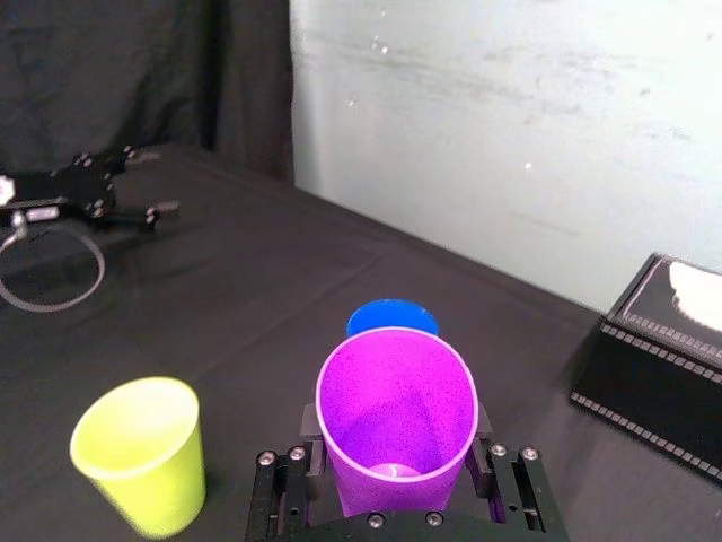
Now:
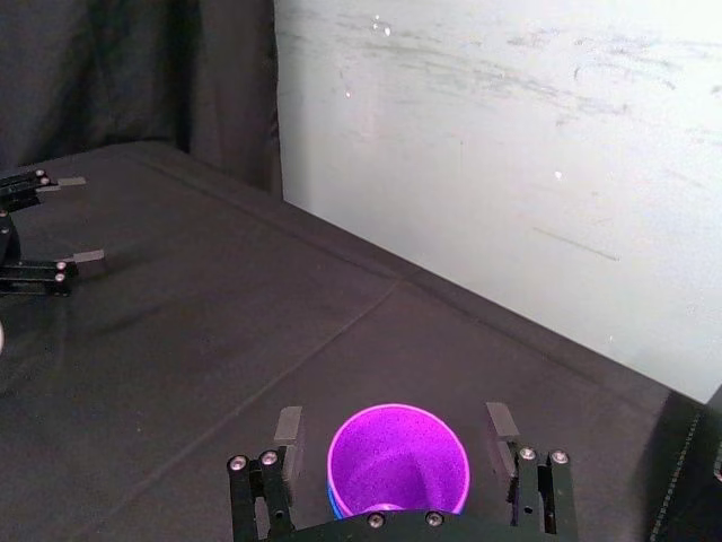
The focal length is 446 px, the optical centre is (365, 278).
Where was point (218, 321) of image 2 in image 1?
[253, 270]
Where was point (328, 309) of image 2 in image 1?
[339, 262]
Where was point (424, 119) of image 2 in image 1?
[416, 122]
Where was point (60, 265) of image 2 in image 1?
[149, 211]
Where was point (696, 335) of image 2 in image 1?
hidden
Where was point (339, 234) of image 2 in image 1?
[345, 211]
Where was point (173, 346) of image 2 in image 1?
[220, 285]
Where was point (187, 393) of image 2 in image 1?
[235, 314]
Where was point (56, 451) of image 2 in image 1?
[144, 347]
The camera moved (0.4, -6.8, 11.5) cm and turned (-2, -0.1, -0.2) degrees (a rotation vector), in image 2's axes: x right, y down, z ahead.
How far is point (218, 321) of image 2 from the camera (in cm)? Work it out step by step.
In image 1: (253, 270)
Lens distortion: small
With the camera's turn undone = (253, 270) rotated by (2, 0.1, 0.2) degrees = (254, 254)
Parallax in y = 254 − 321 = -67 px
Pixels from centre = 254 − 278 = -24 px
Depth = (focal length × move down − pixels from centre × move ahead) ÷ parallax = (446 × (-6.8) − (-24) × 11.5) ÷ (-67) = (-3032.8 − (-276)) ÷ (-67) = -2756.8 ÷ (-67) = 41.1 cm
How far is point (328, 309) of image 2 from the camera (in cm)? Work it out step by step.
In image 1: (339, 262)
Lens distortion: small
With the camera's turn undone = (339, 262) rotated by (2, 0.1, 0.2) degrees = (340, 246)
Parallax in y = 246 − 309 = -63 px
Pixels from centre = 246 − 278 = -32 px
Depth = (focal length × move down − pixels from centre × move ahead) ÷ parallax = (446 × (-6.8) − (-32) × 11.5) ÷ (-63) = (-3032.8 − (-368)) ÷ (-63) = -2664.8 ÷ (-63) = 42.3 cm
